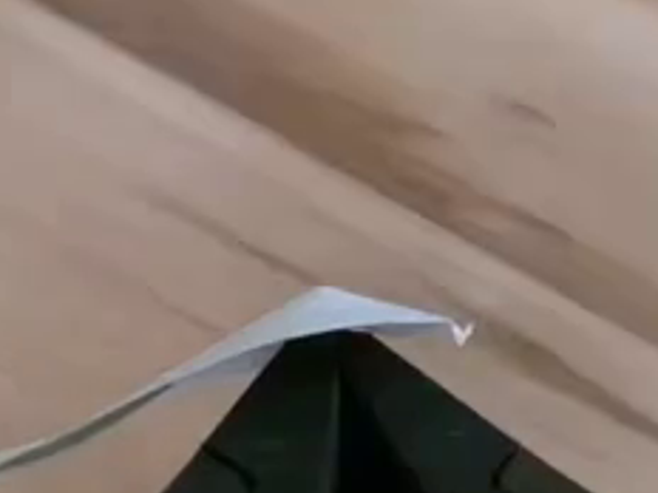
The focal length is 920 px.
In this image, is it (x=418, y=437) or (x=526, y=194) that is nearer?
(x=418, y=437)

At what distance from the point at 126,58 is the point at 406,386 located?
0.259 feet

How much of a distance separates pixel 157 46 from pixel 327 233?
0.131 feet

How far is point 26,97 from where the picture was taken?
143mm

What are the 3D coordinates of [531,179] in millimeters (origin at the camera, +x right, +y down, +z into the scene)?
(31, -11, 146)

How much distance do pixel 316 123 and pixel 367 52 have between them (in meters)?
0.014

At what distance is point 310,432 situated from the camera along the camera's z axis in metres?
0.078

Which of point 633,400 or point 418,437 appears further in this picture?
point 633,400

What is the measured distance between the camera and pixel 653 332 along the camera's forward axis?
14.9 cm

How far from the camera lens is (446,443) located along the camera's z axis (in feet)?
0.251

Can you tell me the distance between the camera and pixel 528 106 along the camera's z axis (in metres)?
0.145

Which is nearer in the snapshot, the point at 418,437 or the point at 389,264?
the point at 418,437

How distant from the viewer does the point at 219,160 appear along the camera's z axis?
0.475 ft

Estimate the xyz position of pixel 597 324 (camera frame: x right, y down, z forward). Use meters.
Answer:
(0.042, 0.012, 0.149)

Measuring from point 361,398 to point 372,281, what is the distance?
61mm

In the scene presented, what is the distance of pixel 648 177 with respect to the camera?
14.6 cm

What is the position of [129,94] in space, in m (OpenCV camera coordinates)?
(-0.032, -0.024, 0.143)

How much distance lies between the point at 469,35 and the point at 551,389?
5.7cm

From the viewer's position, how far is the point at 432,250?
147mm

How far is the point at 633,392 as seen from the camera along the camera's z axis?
0.150 meters
